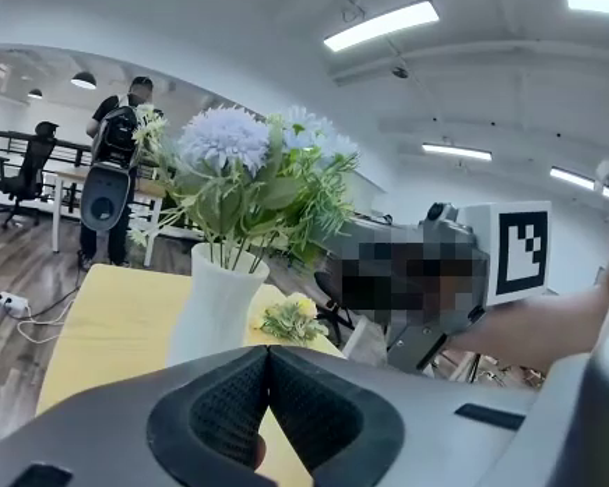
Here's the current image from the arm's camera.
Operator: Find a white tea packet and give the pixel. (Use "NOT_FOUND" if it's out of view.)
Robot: NOT_FOUND
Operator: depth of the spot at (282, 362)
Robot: 7 centimeters
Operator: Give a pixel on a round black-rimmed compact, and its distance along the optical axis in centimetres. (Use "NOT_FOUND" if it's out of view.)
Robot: NOT_FOUND
